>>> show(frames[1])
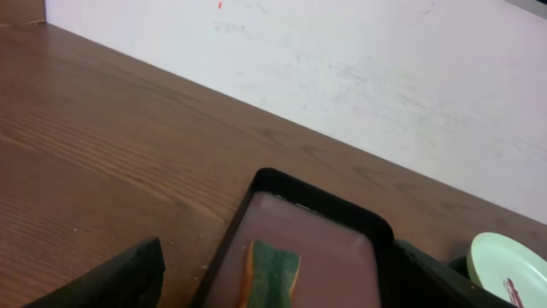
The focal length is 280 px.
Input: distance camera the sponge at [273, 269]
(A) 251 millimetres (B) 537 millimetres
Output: (A)
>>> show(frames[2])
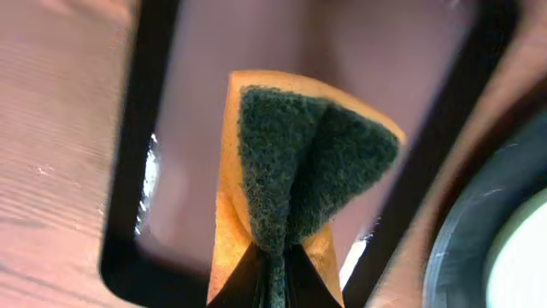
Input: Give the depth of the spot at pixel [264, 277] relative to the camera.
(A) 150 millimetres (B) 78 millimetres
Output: (B)
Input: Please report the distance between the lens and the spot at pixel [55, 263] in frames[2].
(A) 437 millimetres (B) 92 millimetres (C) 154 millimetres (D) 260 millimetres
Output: (D)
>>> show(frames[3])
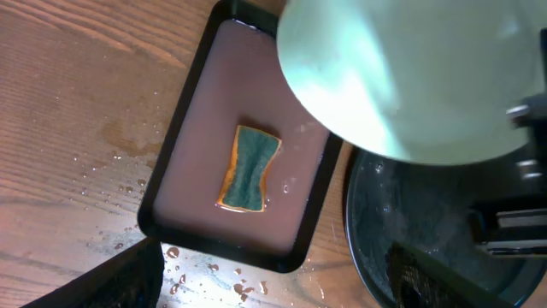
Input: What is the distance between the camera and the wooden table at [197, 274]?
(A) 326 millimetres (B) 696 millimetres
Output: (A)
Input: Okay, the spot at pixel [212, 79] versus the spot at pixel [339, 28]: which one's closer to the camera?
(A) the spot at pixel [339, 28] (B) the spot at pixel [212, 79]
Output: (A)
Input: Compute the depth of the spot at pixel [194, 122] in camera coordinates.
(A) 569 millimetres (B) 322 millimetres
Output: (B)
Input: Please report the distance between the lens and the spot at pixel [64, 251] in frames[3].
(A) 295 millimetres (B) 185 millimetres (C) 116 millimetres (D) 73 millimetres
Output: (A)
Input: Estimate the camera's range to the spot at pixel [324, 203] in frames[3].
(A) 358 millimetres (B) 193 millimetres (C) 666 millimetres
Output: (A)
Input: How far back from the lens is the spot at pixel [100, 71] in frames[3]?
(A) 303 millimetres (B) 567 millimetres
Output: (A)
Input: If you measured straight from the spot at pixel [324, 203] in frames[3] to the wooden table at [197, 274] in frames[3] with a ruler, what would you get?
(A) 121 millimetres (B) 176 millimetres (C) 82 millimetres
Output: (B)
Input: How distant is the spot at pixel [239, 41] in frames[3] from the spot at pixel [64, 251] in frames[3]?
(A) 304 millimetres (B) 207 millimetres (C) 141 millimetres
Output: (A)
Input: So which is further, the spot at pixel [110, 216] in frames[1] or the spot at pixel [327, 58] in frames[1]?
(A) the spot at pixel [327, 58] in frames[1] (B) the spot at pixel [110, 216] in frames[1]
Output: (A)
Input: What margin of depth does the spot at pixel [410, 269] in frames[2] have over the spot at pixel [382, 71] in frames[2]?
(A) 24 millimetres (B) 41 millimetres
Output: (B)
